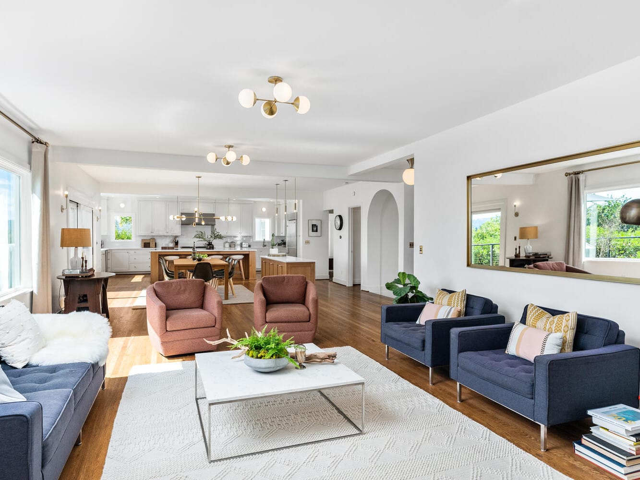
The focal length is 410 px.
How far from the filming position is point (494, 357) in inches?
118

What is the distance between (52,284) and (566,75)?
629 centimetres

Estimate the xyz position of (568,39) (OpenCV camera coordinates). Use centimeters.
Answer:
(156, -126, 259)

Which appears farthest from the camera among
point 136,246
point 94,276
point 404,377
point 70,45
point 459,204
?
point 136,246

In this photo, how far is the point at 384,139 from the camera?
5.29 meters

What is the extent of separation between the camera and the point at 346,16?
231 cm

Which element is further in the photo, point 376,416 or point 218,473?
point 376,416

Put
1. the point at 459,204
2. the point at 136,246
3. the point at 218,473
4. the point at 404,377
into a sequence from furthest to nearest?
the point at 136,246 > the point at 459,204 > the point at 404,377 > the point at 218,473

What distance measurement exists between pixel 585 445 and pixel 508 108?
2885 mm

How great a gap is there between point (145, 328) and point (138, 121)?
2698 millimetres

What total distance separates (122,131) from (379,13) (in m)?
3.70

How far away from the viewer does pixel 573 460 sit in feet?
7.78

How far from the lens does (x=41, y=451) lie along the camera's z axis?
178cm

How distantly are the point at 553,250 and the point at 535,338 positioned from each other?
3.05ft

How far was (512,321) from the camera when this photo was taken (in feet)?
12.8

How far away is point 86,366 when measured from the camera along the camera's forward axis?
8.82ft

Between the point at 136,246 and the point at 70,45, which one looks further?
the point at 136,246

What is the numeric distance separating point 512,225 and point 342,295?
16.2 ft

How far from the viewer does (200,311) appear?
14.9ft

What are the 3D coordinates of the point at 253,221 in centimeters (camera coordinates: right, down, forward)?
(-216, -61, 1333)

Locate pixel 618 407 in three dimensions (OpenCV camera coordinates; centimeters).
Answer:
(181, 101, 250)

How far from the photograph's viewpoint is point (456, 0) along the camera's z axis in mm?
2158

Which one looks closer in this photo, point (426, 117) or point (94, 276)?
point (426, 117)
